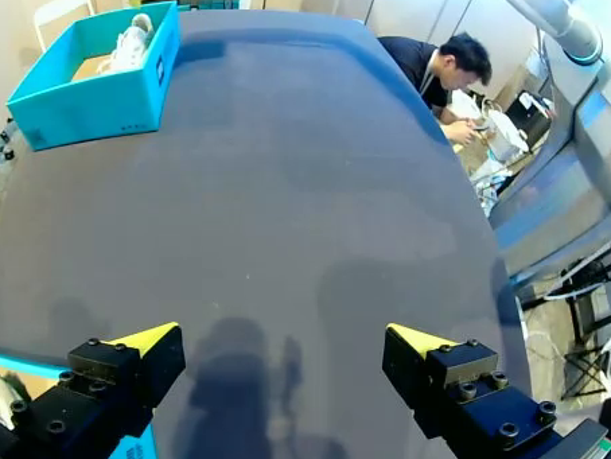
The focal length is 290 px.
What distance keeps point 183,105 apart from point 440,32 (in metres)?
2.434

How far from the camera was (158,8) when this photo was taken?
1.575 ft

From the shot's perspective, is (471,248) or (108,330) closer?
(108,330)

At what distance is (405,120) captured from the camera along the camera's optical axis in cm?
60.6

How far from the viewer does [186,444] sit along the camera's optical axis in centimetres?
24.9

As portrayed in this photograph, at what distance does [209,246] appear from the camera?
374 millimetres

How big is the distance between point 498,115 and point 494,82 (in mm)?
624

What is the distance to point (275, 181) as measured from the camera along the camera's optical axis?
44.7cm

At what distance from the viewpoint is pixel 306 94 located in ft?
1.872

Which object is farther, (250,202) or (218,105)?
(218,105)

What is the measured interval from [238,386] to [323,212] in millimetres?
279

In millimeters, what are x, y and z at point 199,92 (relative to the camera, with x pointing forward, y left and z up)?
(514, 217, 286)

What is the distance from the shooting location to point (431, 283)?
42.1cm

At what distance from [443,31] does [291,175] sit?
2.436 m

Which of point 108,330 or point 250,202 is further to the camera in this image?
point 250,202

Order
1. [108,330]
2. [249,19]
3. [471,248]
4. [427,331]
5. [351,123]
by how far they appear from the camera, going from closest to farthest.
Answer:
[108,330] < [427,331] < [471,248] < [351,123] < [249,19]

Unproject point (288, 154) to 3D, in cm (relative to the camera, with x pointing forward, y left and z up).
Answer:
(47.9, 2.8, 13.0)

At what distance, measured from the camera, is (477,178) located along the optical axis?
1579mm

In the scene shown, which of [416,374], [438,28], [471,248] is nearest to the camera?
[416,374]

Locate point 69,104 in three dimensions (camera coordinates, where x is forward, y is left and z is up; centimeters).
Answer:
(32.0, 39.4, 21.0)

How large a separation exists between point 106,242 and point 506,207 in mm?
1046

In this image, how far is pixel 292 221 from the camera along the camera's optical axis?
1.380 feet

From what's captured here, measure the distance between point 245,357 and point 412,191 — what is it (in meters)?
0.397
